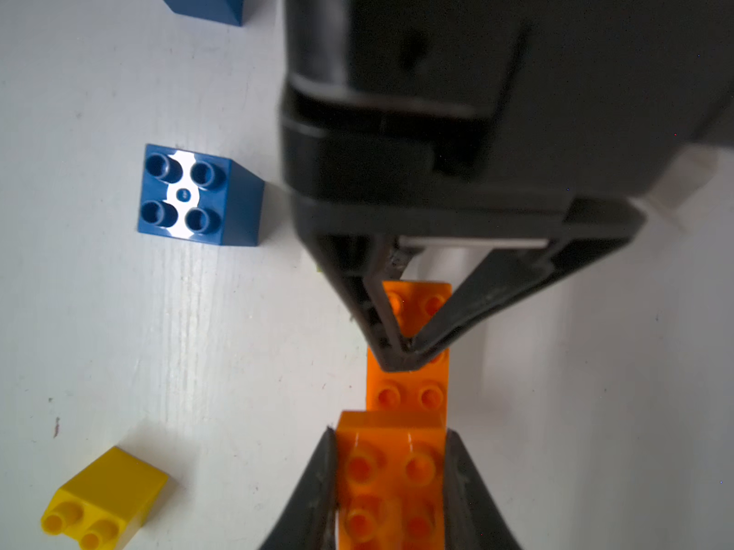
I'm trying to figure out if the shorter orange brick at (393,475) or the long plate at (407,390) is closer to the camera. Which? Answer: The shorter orange brick
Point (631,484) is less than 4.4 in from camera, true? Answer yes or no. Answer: No
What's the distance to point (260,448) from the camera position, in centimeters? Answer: 17 cm
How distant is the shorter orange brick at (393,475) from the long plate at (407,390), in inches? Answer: 1 in
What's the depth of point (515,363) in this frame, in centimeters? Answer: 17 cm
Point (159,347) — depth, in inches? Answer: 6 in
